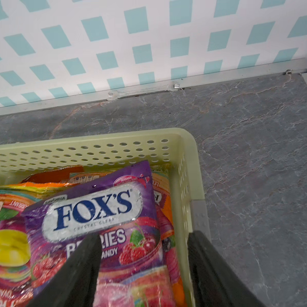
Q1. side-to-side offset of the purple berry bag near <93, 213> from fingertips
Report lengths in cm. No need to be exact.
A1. Probably 5 cm left.

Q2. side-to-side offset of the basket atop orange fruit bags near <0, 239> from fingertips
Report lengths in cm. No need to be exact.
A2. Probably 15 cm left.

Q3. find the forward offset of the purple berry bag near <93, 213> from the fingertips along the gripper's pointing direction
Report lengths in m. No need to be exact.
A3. Roughly 0.06 m ahead of the tips.

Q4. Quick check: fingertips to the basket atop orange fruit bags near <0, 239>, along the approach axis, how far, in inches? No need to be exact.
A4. 2 in from the fingertips.

